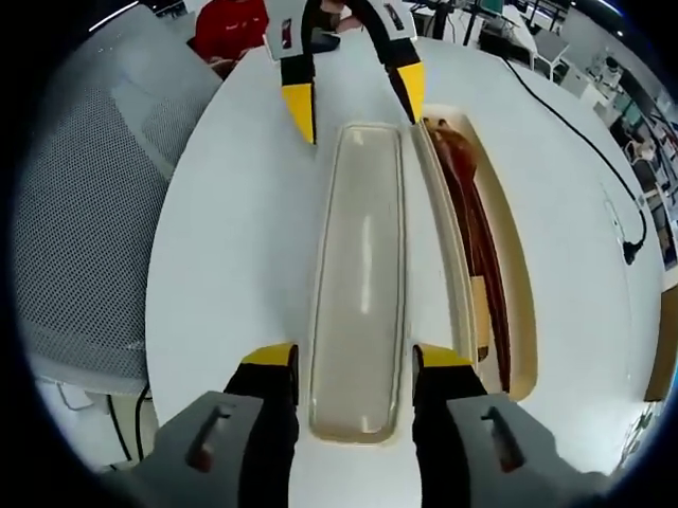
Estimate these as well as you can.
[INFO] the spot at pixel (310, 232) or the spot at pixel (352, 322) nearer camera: the spot at pixel (352, 322)
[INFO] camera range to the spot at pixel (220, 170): 17.3 cm
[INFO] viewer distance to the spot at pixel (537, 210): 15.4 cm
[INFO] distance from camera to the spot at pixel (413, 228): 14.7 cm
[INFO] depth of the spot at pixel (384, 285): 13.4 cm
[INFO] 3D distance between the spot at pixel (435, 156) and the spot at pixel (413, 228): 5.7 cm
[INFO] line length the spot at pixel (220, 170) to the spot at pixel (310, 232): 11.3 cm
